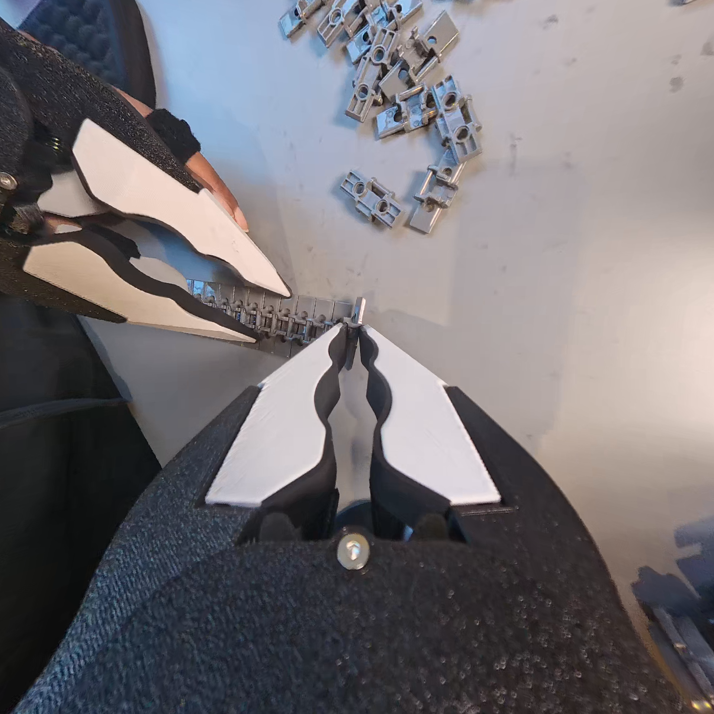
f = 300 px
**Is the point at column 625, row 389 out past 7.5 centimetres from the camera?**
yes

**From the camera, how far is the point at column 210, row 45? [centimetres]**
19 centimetres

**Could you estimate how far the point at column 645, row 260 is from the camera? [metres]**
0.12 metres

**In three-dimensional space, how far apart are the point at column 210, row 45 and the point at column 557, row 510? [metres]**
0.29 metres

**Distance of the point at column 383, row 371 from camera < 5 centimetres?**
no

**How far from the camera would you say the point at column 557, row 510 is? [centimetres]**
6 centimetres

